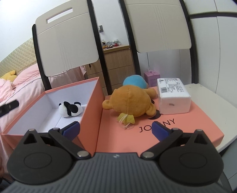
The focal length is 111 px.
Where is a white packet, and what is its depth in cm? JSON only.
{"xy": [173, 96], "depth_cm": 24.8}
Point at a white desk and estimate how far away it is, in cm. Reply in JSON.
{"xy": [207, 95], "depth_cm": 34.7}
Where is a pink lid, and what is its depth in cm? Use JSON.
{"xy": [185, 126], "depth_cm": 21.9}
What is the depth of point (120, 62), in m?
0.884
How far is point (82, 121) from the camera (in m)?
0.196
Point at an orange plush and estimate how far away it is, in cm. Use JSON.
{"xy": [130, 102], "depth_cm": 25.8}
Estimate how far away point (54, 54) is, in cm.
42.6
